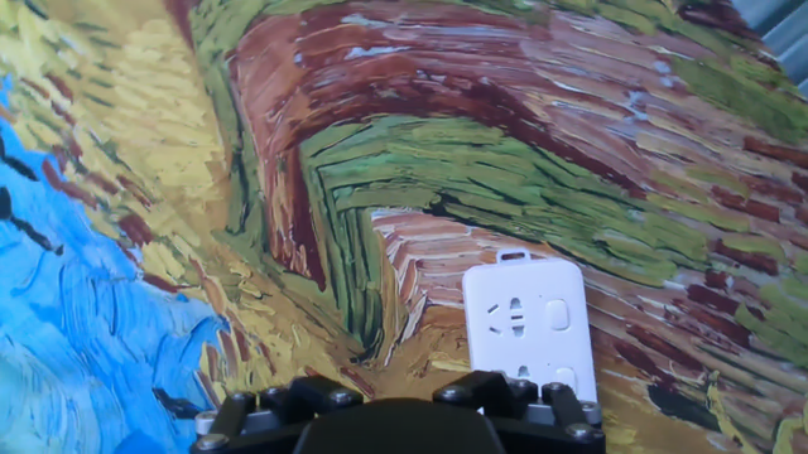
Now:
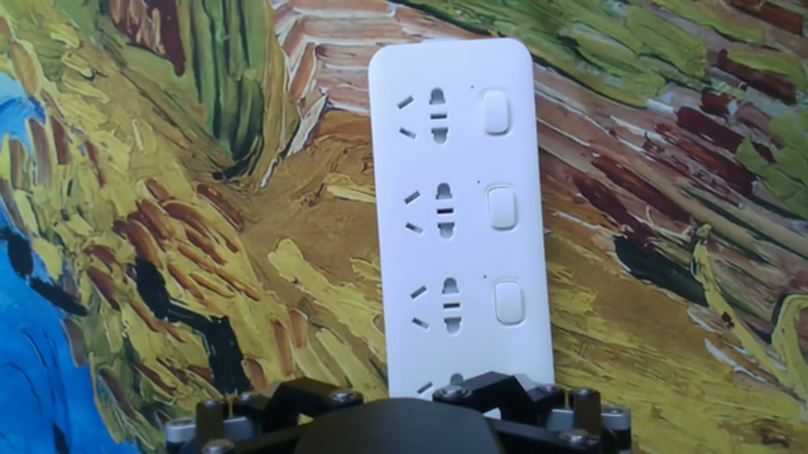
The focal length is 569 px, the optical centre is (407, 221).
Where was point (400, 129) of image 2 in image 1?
[490, 327]
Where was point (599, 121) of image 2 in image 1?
[629, 300]
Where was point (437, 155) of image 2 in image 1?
[518, 345]
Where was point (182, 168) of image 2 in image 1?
[329, 356]
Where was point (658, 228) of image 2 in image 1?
[680, 377]
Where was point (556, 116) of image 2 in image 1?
[597, 299]
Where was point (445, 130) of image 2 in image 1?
[522, 327]
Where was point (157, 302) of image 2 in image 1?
out of view
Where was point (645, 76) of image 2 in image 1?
[661, 263]
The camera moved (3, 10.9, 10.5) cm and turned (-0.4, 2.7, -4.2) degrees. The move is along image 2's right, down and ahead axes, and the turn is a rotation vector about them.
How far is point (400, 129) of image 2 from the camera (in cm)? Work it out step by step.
Same point in image 1: (490, 327)
Lens distortion: small
Corrected for the turn = (490, 327) rotated by (0.4, -2.7, 4.2) degrees = (455, 327)
Shift in y = 327 - 129 = 198 px
Pixels from centre = 327 - 221 = 106 px
Depth = (focal length * move down - pixels from centre * move ahead) / shift = (569 * 10.9 - 106 * 10.5) / 198 = (6202.1 - 1113) / 198 = 5089.1 / 198 = 25.7 cm
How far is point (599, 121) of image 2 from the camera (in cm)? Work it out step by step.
Same point in image 1: (629, 300)
Lens distortion: small
Corrected for the turn = (629, 300) rotated by (0.4, -2.7, 4.2) degrees = (592, 309)
Shift in y = 309 - 121 = 188 px
Pixels from centre = 309 - 221 = 88 px
Depth = (focal length * move down - pixels from centre * move ahead) / shift = (569 * 10.9 - 88 * 10.5) / 188 = (6202.1 - 924) / 188 = 5278.1 / 188 = 28.1 cm
